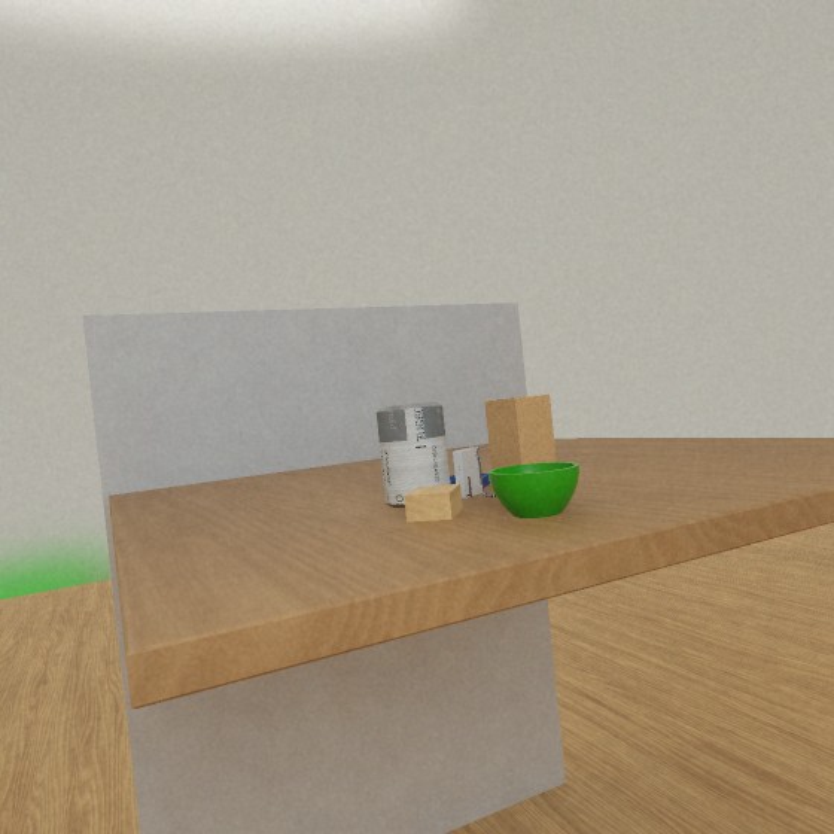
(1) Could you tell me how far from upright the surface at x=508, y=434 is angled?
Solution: 0 deg
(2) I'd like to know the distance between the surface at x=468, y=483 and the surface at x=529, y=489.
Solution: 182 millimeters
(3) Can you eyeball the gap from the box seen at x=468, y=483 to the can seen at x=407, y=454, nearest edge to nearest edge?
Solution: 6 millimeters
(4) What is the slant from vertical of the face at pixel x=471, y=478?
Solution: 1 deg
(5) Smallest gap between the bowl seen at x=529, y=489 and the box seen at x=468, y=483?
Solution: 104 millimeters
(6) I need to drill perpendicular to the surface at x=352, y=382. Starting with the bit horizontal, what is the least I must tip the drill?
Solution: 0 deg
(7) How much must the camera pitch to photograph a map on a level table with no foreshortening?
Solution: 89 deg
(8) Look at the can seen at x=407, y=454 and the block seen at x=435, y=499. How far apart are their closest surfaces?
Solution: 22 millimeters
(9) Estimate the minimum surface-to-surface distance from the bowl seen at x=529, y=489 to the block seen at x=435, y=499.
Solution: 39 millimeters
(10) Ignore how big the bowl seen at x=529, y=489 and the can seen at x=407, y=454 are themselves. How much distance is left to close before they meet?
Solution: 101 millimeters
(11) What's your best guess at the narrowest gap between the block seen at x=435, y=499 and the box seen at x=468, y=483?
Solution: 61 millimeters
